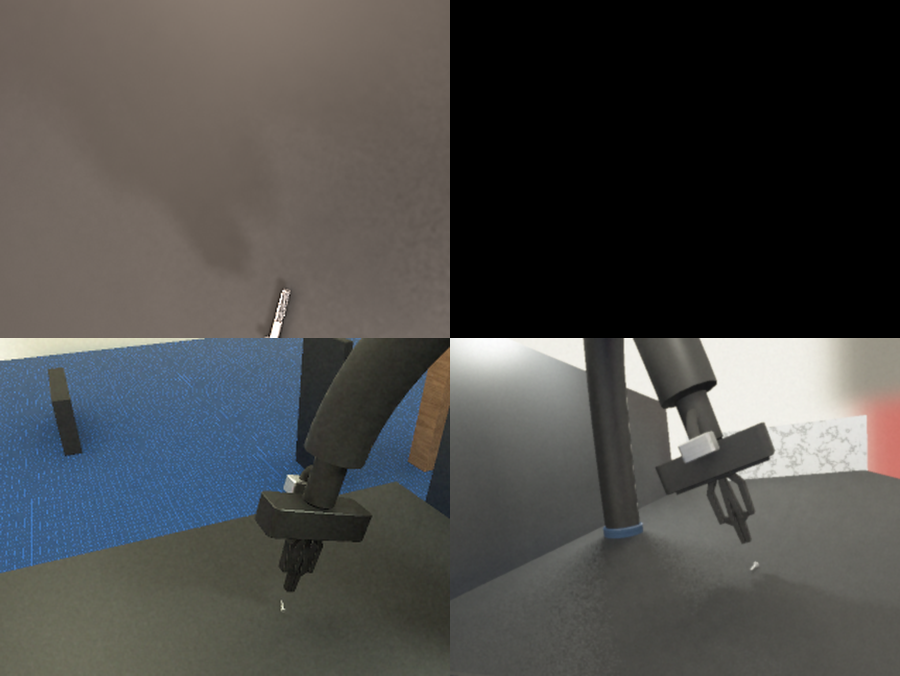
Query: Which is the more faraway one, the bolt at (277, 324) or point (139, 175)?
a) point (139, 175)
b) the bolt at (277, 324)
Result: a
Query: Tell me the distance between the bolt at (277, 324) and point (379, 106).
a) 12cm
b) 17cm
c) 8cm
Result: c
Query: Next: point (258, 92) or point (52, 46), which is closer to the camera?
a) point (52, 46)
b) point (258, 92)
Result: b
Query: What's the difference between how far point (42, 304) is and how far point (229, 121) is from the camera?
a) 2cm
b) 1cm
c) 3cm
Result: c
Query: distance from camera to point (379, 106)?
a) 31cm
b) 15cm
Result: b
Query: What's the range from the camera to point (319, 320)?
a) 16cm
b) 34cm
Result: a
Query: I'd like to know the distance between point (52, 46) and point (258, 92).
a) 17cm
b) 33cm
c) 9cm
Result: c
